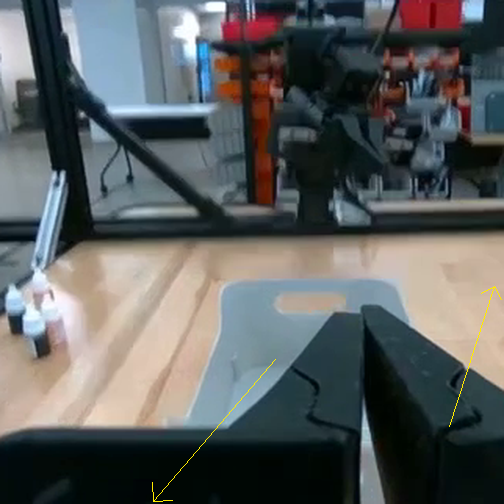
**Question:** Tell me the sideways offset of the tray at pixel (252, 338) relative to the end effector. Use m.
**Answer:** 0.059 m to the left

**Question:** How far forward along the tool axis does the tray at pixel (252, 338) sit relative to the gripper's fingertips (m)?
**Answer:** around 0.270 m

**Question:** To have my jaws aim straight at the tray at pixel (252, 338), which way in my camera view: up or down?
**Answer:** down

